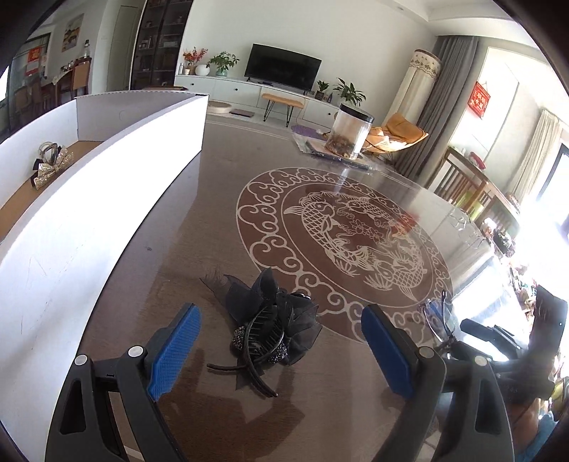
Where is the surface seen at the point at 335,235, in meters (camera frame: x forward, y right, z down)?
(0.272, 0.072, -0.014)

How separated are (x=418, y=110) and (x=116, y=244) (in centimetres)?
308.7

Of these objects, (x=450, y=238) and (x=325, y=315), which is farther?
(x=450, y=238)

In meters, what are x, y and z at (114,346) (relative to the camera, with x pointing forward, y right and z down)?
(0.116, -0.122, 0.074)

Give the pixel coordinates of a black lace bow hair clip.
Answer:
(272, 325)

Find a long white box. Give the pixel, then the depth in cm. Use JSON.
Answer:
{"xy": [107, 171], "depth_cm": 11.4}

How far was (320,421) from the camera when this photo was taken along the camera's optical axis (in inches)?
4.81

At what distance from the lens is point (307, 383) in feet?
0.466

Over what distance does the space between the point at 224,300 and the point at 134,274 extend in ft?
0.279

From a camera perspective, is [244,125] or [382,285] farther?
[244,125]

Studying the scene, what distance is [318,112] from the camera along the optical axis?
2.339 metres

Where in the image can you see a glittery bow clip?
(50, 165)

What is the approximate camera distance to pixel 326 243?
0.840 ft

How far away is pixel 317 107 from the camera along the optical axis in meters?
2.303

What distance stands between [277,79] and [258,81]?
266 millimetres

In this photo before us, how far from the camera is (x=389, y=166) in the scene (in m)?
2.410

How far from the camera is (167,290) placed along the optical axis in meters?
0.162

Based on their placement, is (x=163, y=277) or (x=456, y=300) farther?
(x=456, y=300)

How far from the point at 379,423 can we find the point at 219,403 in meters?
0.132

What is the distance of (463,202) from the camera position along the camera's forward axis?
1635 mm

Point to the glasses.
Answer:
[439, 320]
